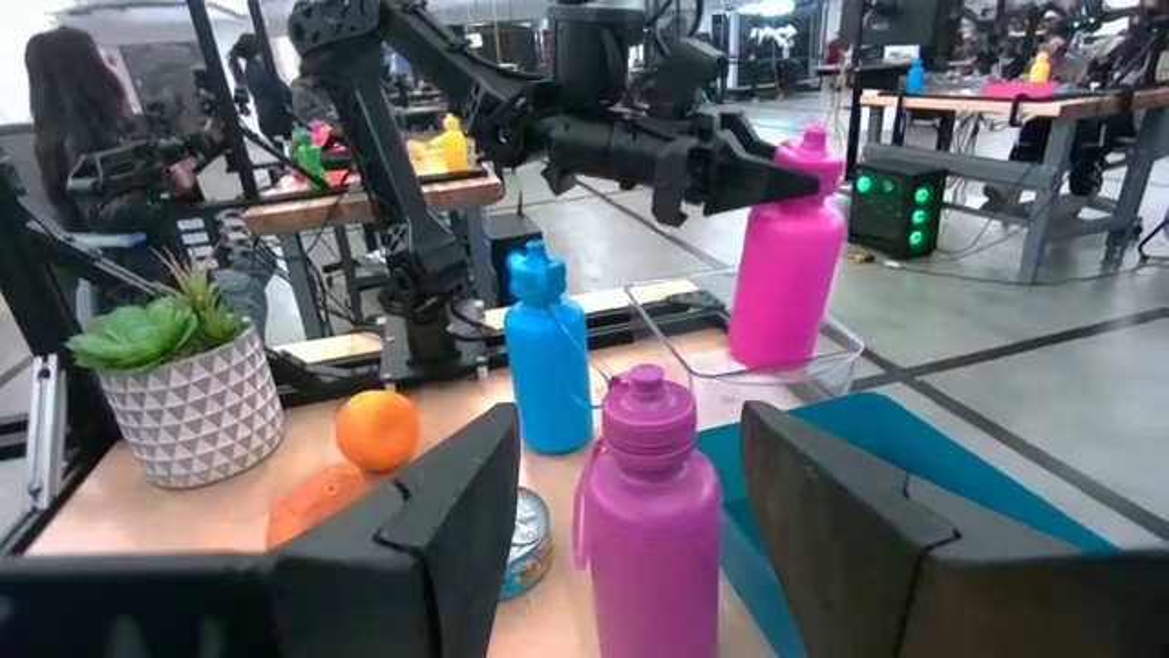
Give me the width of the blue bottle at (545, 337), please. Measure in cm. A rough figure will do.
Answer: 7 centimeters
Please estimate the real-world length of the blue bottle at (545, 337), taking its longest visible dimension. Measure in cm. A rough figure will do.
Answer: 20 centimeters
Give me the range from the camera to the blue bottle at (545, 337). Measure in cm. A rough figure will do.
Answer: 50 centimeters
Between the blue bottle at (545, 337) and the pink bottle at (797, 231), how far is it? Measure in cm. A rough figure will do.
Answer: 22 centimeters
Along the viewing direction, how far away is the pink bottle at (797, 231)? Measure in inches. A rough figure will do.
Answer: 17 inches
